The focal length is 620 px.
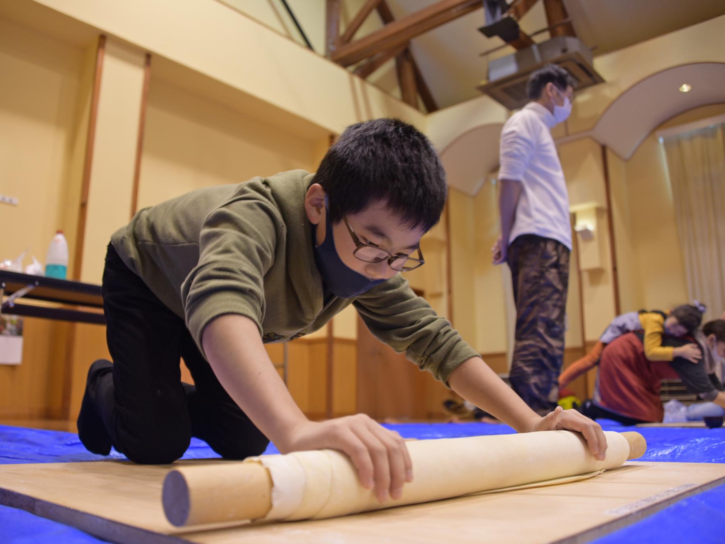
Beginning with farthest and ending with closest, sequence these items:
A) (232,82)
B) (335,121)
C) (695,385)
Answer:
1. (335,121)
2. (232,82)
3. (695,385)

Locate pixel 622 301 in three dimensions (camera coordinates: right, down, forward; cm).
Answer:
(222, 25, 532)

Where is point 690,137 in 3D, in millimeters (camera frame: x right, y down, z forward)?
(2830, -1161, 5384)

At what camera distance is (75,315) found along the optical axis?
308 centimetres

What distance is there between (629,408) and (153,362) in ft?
8.49

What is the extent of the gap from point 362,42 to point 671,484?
5341 millimetres

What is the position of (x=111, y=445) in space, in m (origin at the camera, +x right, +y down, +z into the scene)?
(-0.61, 0.42, 1.51)

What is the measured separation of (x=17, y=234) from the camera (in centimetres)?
384

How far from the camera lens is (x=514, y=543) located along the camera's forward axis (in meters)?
0.51

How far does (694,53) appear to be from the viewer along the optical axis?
4780mm

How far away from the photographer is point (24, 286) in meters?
2.69

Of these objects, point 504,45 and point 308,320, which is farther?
point 504,45

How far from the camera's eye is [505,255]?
260 cm

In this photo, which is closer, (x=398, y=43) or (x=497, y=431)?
(x=497, y=431)

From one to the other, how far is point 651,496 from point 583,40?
5.76 m

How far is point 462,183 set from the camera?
6.54 meters

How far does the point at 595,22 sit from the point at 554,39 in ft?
3.23

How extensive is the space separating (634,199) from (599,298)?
1.10 meters

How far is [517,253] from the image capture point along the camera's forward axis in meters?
2.50

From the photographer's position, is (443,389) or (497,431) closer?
(497,431)

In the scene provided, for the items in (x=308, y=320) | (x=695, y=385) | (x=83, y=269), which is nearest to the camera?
(x=308, y=320)

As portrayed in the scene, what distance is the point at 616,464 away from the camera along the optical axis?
1.05m

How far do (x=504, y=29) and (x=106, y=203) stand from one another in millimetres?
3167
